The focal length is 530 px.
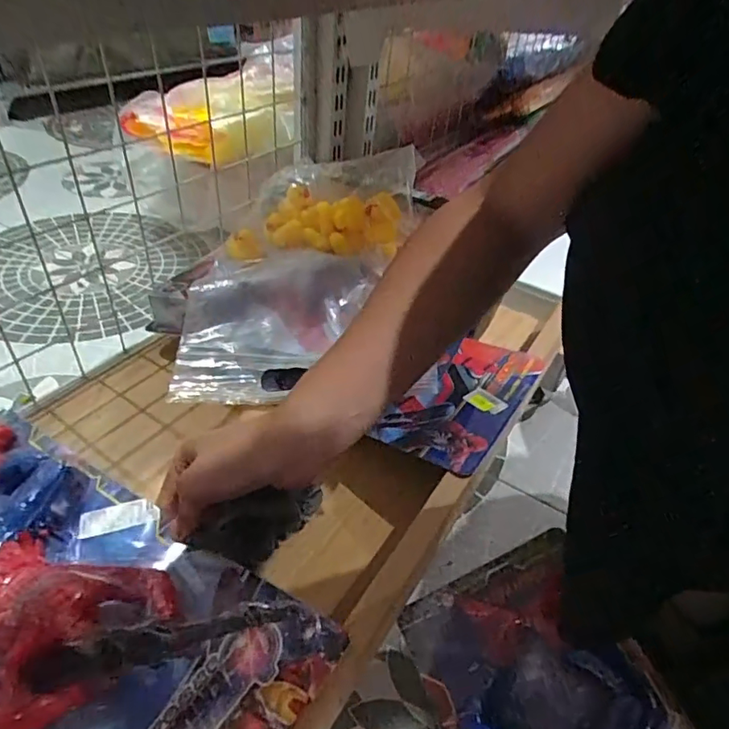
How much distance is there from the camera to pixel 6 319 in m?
0.728

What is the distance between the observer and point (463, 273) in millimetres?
339

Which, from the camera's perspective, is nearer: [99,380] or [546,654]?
[546,654]

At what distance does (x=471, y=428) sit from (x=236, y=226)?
0.565m

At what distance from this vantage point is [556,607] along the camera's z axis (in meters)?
0.382

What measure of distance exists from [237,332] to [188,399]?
0.070m

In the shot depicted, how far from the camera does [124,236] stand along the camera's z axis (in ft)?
3.083

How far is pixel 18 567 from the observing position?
0.310m

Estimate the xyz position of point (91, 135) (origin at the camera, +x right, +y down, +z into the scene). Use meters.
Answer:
(-0.681, -0.571, 1.315)

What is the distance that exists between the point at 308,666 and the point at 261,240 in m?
0.380

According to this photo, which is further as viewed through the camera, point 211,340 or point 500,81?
point 500,81

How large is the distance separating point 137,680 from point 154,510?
0.114m

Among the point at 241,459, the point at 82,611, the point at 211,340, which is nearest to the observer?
the point at 82,611

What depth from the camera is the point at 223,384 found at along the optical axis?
0.431 meters

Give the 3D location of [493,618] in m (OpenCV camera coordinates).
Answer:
(0.096, 0.190, 0.394)

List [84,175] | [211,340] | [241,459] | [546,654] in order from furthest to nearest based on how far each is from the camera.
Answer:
1. [84,175]
2. [211,340]
3. [546,654]
4. [241,459]

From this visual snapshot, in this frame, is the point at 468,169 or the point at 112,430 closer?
the point at 112,430

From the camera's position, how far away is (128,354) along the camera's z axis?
21.62 inches

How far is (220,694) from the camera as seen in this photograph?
282mm

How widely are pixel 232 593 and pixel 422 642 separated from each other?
0.559 feet

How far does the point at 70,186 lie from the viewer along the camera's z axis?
1.058 meters

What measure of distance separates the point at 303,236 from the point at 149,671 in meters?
0.384

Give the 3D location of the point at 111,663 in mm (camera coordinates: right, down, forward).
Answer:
(-140, 165, 291)
